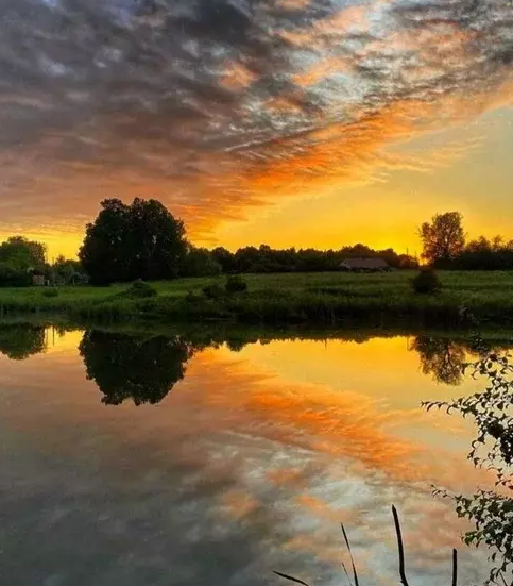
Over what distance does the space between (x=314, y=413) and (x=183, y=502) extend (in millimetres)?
6506

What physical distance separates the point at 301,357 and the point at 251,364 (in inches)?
114

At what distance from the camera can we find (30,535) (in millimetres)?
6569

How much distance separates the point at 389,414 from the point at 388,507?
6109 millimetres

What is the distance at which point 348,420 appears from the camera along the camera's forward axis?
13.1 meters

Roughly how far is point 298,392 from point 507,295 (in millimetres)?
30158

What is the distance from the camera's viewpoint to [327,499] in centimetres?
810

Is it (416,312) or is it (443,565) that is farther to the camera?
(416,312)

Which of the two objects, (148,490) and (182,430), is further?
(182,430)

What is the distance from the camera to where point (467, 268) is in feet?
229

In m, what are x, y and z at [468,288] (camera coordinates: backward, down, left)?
(-49.09, -0.26, -16.46)

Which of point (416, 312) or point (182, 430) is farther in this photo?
point (416, 312)

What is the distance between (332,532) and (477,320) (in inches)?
140

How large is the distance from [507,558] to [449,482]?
523 cm

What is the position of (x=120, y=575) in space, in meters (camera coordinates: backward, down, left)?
(-5.62, 2.67, 1.28)

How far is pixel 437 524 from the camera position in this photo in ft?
23.4

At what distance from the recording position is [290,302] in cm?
4374

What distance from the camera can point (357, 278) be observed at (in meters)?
61.7

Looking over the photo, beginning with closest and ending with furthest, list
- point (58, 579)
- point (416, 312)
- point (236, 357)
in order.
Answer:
point (58, 579), point (236, 357), point (416, 312)

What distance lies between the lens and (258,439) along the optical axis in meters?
11.3

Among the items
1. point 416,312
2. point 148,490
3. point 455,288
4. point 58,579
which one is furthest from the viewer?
point 455,288

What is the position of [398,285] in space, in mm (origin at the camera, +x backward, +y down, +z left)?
(-52023, -555, -11752)

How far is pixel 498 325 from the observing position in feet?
115
